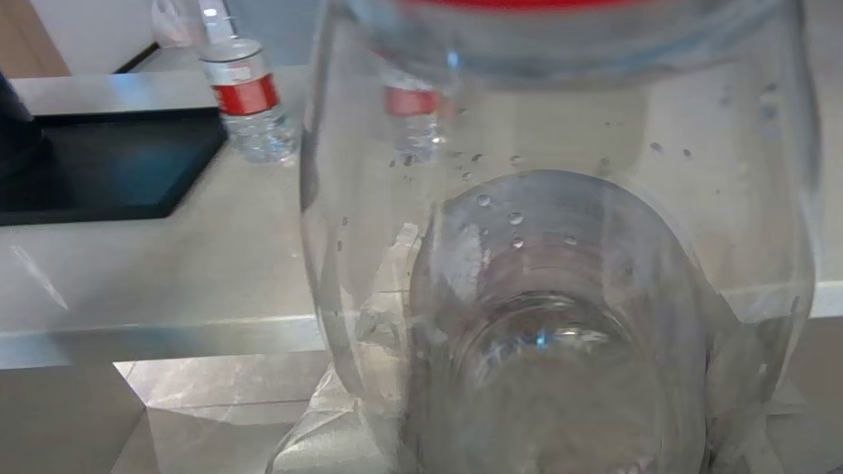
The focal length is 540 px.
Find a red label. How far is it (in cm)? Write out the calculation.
Position in the image: (247, 98)
Opposite edges: (218, 102), (275, 90)
Apparent span = √((275 - 218)² + (102 - 90)²) = 58 px
Physical span ≈ 5.9 cm
Distance = focal length × physical span / apparent span = 540 × 5.9 / 58 = 54.9 cm
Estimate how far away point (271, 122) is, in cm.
58.0
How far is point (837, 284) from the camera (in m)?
0.422
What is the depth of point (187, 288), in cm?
44.2
